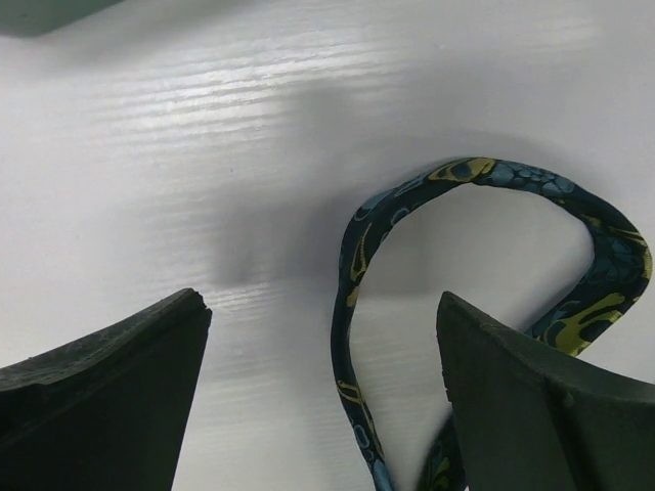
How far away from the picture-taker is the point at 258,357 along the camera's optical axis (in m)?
0.20

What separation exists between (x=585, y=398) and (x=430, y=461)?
17.0 centimetres

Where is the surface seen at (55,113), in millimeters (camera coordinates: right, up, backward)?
(-101, 49, -165)

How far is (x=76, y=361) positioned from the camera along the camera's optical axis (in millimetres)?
86

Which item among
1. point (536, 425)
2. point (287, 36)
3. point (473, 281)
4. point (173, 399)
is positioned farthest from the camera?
point (473, 281)

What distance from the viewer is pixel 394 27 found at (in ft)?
0.52

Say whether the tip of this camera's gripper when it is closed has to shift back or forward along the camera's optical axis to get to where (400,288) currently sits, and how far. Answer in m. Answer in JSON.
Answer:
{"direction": "forward", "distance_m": 0.039}

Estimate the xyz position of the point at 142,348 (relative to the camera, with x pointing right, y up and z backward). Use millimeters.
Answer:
(-42, -24, -102)

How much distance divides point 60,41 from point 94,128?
0.03 m

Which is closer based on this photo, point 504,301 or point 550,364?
point 550,364

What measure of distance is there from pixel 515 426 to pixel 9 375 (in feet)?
0.30

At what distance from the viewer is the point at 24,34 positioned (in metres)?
0.16

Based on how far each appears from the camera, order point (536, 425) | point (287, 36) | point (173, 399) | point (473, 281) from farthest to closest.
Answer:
1. point (473, 281)
2. point (287, 36)
3. point (173, 399)
4. point (536, 425)

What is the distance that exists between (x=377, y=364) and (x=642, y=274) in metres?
0.11

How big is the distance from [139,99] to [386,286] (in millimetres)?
120

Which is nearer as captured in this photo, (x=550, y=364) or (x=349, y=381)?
(x=550, y=364)

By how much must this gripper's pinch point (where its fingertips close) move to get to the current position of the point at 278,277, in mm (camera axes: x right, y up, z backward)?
(-18, 5, -36)

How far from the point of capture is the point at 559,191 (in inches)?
5.72

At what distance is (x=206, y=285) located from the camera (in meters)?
0.19

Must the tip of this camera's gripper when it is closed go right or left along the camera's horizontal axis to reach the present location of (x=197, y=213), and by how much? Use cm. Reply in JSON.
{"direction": "left", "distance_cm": 4.9}

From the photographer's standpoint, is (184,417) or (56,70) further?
(56,70)

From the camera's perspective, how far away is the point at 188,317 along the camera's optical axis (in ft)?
0.43

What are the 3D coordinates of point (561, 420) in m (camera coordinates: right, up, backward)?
(0.035, -0.026, -0.064)

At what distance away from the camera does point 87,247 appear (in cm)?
18.0

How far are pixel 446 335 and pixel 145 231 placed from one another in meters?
0.12

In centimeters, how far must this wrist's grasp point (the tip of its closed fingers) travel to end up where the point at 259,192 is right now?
5.3

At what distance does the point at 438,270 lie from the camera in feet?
0.61
